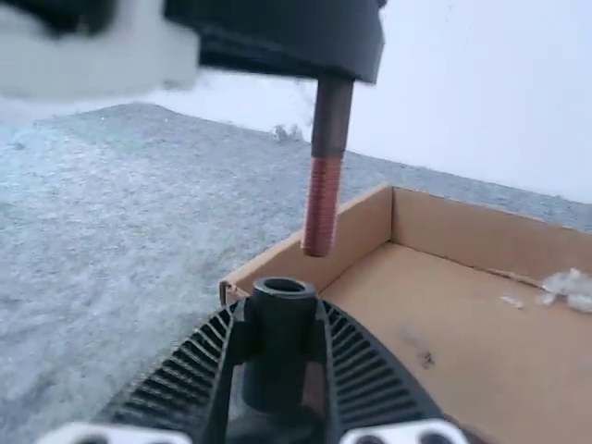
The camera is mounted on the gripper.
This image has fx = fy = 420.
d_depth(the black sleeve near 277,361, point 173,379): 2.7 cm
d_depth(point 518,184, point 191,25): 31.9 cm
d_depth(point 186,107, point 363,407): 47.8 cm
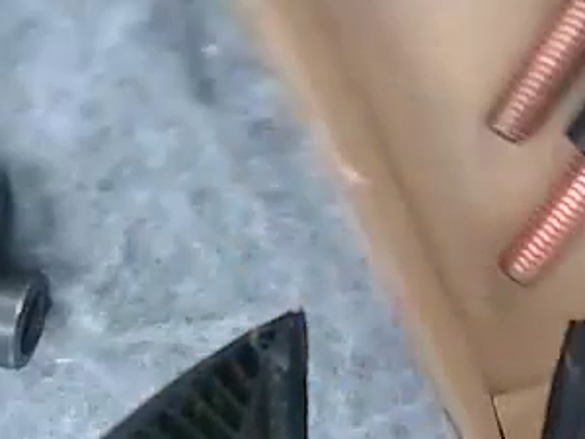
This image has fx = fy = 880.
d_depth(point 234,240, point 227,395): 6.5 cm
